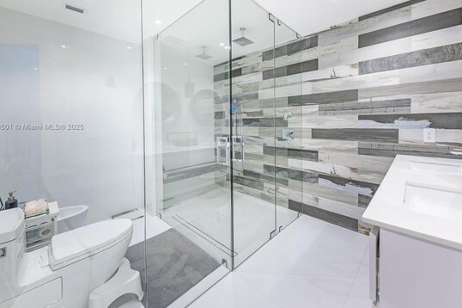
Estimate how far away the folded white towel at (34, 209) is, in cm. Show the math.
Opposite edges: (23, 210), (48, 205)
Real span: about 17.1 cm
Span in the image = sqrt((48 - 23)^2 + (210 - 205)^2) = 25 px
Focal length: about 200 px
Depth = focal length * real span / span in the image = 200 * 17.1 / 25 = 136.8 cm
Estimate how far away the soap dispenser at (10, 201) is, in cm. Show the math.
Opposite edges: (10, 191), (10, 208)
Real span: about 10.6 cm
Span in the image = 208 - 191 = 17 px
Depth = focal length * real span / span in the image = 200 * 10.6 / 17 = 124.7 cm
